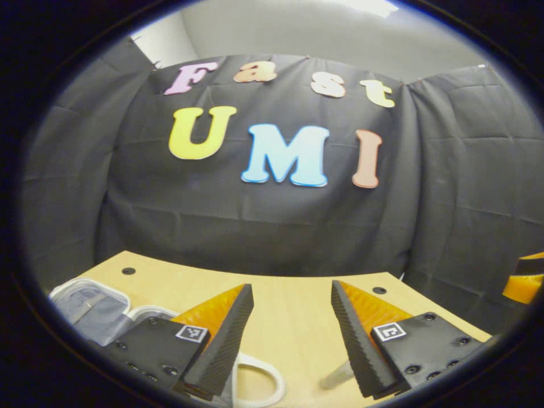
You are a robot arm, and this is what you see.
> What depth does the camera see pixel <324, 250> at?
793 mm from the camera.
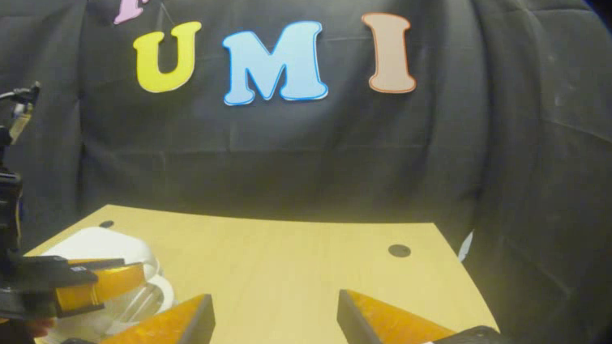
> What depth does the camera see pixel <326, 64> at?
732 mm from the camera.
